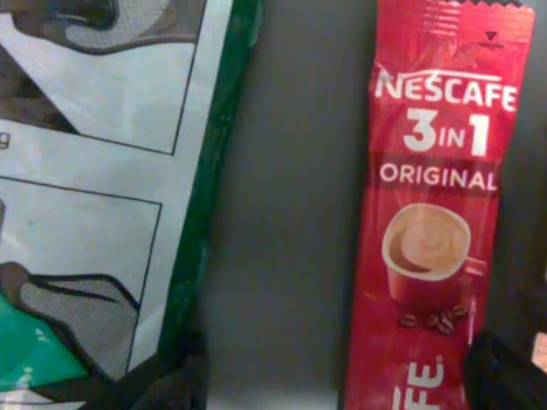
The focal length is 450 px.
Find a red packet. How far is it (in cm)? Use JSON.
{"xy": [453, 44], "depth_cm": 7.8}
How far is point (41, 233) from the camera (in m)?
0.078
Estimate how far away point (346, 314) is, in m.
0.099
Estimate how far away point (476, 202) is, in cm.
8.0
